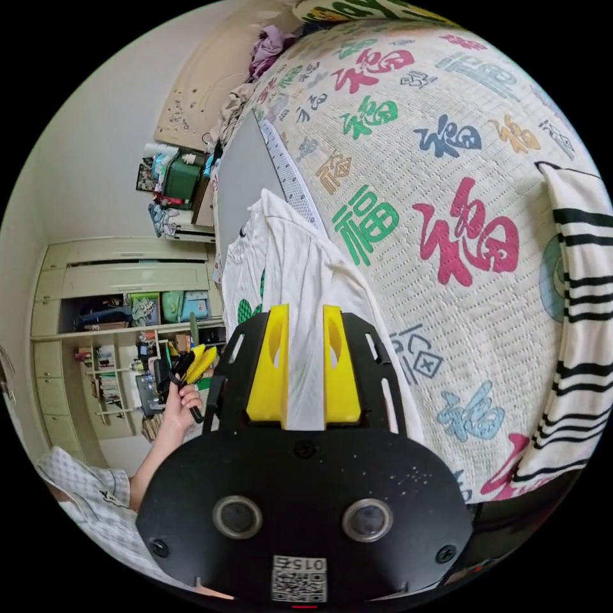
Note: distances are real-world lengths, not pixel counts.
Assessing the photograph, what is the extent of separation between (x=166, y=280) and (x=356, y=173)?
2.47 meters

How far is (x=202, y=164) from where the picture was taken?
113.4cm

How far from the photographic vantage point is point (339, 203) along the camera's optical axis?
0.26m

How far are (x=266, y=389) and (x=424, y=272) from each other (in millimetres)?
201

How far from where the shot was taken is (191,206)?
1.41m

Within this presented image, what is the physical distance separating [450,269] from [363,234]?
0.13 meters

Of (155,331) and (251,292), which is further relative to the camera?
(155,331)

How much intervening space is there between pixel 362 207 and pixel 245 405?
0.27 meters

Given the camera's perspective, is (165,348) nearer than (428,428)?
No

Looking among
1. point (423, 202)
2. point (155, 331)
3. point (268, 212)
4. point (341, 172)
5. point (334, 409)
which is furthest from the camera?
point (155, 331)

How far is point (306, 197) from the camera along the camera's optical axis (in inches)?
12.01

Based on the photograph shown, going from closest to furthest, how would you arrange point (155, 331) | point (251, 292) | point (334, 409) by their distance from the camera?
point (334, 409), point (251, 292), point (155, 331)

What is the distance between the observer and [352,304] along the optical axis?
24.6 cm

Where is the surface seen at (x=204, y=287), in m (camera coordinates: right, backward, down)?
(-1.379, -2.152, -0.314)

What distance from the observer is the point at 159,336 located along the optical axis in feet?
5.55

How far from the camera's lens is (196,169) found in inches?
44.05

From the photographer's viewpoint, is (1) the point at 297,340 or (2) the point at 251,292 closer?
(1) the point at 297,340

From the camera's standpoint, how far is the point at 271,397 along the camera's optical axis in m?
0.07

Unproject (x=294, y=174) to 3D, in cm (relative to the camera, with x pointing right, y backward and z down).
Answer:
(-3.1, -32.5, -29.7)

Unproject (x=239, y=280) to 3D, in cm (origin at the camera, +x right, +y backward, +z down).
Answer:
(-20.9, -52.1, -9.4)

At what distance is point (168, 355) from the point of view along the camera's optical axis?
1663 mm

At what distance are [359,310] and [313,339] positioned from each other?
0.322 feet

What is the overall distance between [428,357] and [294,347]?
226 mm
